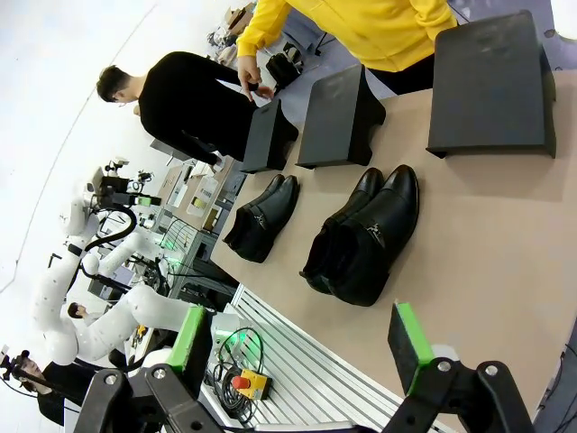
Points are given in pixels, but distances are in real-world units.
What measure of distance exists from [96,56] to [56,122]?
4.022ft

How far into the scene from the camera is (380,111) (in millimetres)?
735

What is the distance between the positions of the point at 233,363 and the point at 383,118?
89.2 cm

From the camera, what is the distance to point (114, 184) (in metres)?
0.832

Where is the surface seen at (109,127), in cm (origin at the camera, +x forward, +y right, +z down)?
(454.5, -287.9, -152.7)

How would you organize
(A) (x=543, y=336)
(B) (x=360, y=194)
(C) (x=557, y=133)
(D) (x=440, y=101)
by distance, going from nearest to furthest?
(A) (x=543, y=336) < (C) (x=557, y=133) < (D) (x=440, y=101) < (B) (x=360, y=194)

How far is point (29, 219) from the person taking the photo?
4.079m

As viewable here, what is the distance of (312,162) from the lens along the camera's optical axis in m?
0.808

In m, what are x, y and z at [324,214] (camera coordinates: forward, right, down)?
(0.777, 0.083, -0.021)

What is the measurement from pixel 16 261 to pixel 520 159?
6.032 m

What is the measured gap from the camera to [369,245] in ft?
1.676

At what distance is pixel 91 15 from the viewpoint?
3.799 metres

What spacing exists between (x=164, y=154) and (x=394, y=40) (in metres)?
4.842

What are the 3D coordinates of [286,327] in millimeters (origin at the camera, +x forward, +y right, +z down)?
(933, -9, 307)

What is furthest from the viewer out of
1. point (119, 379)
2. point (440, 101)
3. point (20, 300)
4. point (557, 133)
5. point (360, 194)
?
point (20, 300)

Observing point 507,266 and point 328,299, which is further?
point 328,299

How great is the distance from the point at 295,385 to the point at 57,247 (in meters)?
5.166

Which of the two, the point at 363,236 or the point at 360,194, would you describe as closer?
the point at 363,236

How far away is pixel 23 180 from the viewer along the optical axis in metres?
3.945

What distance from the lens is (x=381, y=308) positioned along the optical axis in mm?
526

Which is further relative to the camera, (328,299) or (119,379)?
(328,299)

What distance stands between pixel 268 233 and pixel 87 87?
5.026m

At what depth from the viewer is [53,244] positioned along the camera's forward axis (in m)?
4.299
